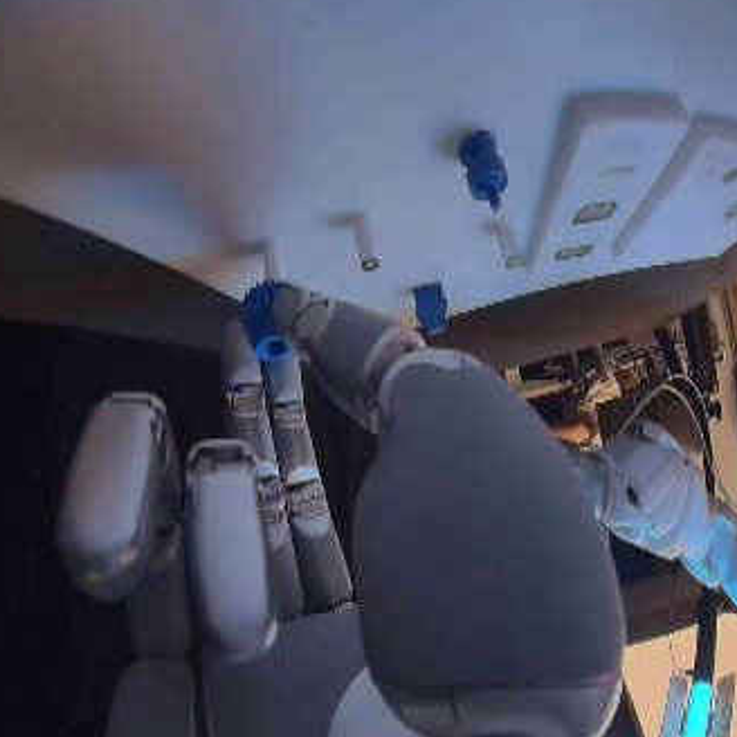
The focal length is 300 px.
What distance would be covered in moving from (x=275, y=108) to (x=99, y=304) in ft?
0.399

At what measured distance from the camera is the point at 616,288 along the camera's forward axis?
0.253m

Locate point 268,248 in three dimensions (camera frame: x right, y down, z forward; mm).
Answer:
(-44, -45, 131)

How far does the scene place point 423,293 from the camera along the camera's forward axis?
0.647 ft

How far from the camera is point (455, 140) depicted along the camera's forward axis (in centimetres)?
9.9

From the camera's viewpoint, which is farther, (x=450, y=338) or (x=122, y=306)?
(x=450, y=338)

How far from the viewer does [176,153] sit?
0.250 ft

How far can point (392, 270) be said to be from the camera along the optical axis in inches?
6.95

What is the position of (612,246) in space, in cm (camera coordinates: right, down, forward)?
(16.0, -7.2, 16.1)

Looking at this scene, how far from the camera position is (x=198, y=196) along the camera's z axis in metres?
0.094

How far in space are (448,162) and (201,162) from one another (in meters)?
0.088

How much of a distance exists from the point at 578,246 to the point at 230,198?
0.603 feet

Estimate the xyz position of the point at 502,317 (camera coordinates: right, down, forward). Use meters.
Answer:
(0.134, -0.044, 0.291)

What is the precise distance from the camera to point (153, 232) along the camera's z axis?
0.098m

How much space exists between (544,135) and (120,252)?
0.172m

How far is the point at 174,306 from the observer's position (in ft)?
0.493

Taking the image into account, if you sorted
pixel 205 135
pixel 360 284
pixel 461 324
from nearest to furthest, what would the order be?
pixel 205 135
pixel 360 284
pixel 461 324

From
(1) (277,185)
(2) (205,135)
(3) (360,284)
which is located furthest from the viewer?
(3) (360,284)

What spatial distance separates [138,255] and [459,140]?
131mm

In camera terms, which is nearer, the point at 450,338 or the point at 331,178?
the point at 331,178

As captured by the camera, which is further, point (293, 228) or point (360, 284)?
point (360, 284)

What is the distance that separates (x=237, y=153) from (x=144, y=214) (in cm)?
4.0

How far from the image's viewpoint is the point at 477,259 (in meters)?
0.180
